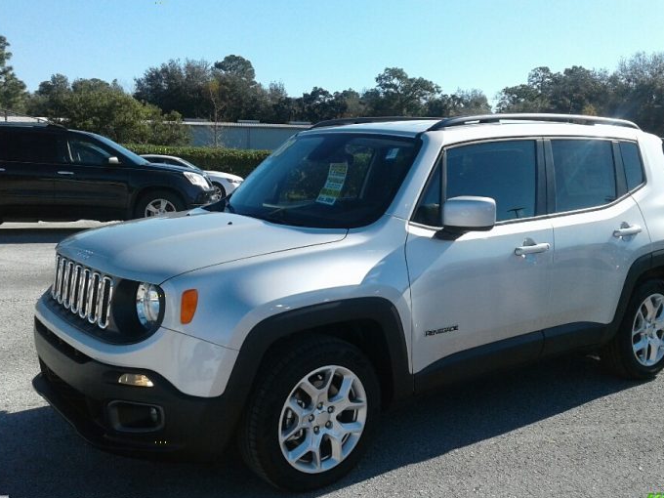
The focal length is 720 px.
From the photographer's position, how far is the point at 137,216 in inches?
488

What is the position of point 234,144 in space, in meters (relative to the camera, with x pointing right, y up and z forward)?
(-6.14, 6.65, 45.55)

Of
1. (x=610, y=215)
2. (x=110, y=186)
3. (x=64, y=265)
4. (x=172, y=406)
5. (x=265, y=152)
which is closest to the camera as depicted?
(x=172, y=406)

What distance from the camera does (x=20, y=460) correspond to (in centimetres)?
380

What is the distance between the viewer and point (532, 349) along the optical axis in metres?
4.37

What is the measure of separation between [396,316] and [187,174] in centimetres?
940

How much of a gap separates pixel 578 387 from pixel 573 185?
4.86 ft

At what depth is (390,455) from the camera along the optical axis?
396cm

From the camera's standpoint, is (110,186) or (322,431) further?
(110,186)

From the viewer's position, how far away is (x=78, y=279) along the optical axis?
147 inches

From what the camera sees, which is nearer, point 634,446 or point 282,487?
point 282,487

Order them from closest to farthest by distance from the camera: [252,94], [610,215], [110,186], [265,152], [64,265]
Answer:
[64,265], [610,215], [110,186], [265,152], [252,94]

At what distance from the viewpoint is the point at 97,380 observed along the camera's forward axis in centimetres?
326

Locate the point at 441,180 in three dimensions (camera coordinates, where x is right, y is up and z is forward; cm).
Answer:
(63, 39, 408)

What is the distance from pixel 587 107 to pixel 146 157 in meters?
35.1

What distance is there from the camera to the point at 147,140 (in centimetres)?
3441

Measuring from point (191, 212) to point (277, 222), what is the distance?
0.83 metres

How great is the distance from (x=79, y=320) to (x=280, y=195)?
1438 millimetres

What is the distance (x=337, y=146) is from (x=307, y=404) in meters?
1.72

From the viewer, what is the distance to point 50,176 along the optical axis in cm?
1196

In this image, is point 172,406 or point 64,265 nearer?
point 172,406

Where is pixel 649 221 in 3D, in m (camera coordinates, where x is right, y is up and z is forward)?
(2.28, 0.20, 5.09)

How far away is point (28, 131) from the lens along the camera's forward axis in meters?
12.0
